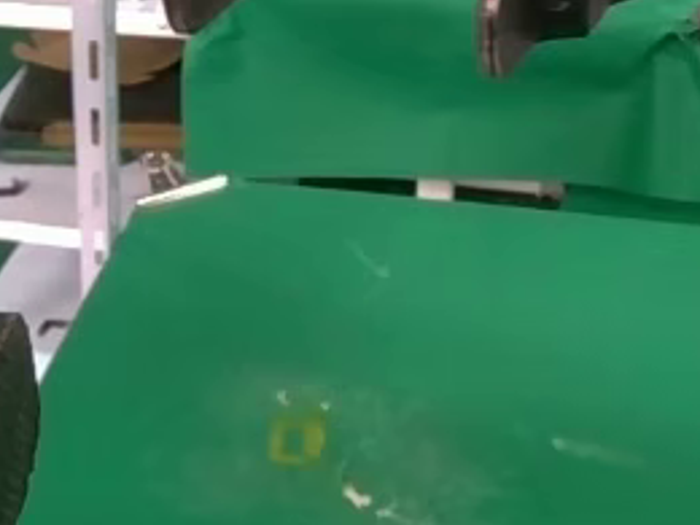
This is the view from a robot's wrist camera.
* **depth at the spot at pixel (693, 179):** 1355 millimetres
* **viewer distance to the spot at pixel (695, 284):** 837 millimetres
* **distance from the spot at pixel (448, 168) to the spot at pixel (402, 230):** 570 millimetres
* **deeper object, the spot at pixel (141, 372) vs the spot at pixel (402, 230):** The spot at pixel (402, 230)
